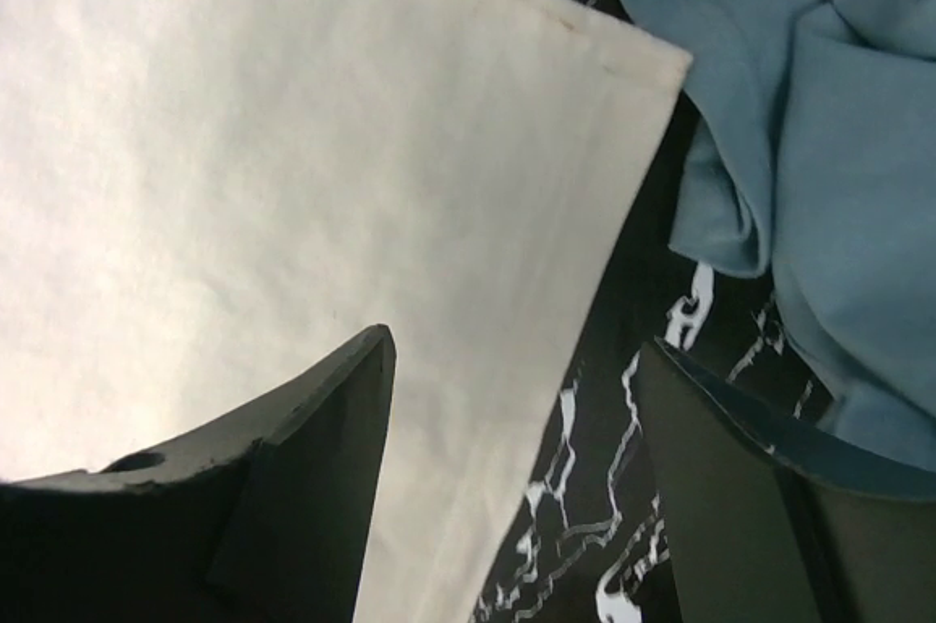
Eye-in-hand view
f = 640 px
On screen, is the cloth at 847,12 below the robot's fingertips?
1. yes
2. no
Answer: 2
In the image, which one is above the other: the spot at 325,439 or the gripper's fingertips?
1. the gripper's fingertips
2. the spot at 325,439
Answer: 1
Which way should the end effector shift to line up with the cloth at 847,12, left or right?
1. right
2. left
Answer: 1
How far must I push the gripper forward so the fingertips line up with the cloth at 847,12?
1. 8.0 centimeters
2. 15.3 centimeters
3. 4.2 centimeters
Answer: 1
